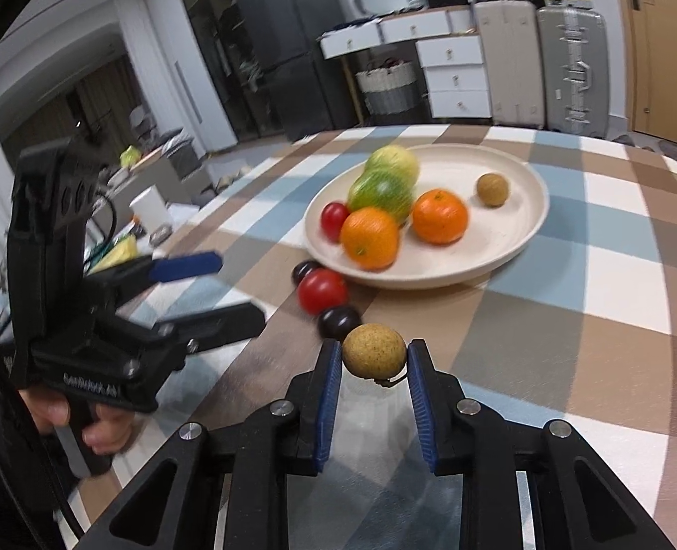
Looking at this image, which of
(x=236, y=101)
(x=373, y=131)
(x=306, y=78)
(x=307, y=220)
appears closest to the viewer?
(x=307, y=220)

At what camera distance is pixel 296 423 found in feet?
0.258

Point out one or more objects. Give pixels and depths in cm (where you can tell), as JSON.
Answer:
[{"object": "cream plate", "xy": [523, 231]}, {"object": "dark fridge", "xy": [284, 47], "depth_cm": 213.2}, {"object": "brown longan", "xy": [492, 190], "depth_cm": 24.0}, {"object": "red tomato", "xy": [322, 289], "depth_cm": 20.8}]

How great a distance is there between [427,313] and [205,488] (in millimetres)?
173

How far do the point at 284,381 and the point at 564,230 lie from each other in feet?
0.834

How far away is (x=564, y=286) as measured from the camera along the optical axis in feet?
0.564

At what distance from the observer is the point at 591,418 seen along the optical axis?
10.7 cm

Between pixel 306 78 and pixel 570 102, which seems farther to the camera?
pixel 306 78

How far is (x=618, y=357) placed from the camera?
0.393 feet

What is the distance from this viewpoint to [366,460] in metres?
0.141

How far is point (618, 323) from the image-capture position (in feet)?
0.439

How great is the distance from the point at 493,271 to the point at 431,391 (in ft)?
0.496

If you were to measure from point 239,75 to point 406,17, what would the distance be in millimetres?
2254

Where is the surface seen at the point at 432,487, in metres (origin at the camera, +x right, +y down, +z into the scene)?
(0.043, 0.105, 0.119)

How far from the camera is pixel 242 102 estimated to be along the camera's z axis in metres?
3.138

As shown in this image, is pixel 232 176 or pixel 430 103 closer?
pixel 430 103

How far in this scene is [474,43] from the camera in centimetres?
125.5

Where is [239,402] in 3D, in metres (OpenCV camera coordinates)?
(-0.073, 0.090, 0.197)
